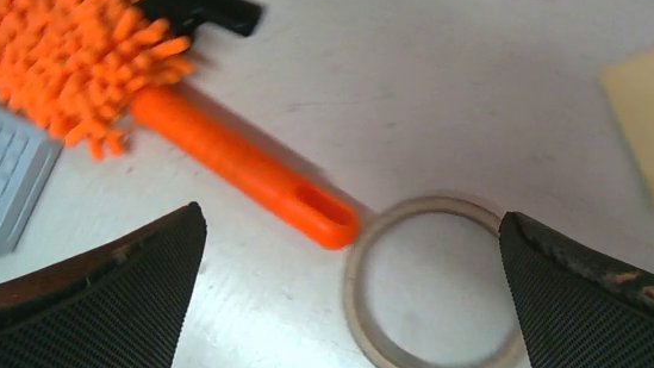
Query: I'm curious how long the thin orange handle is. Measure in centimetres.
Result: close to 13.8 cm
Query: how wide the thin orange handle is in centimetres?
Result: I'd say 2.2 cm.
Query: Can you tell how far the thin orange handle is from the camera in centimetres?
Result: Looks like 22.8 cm.
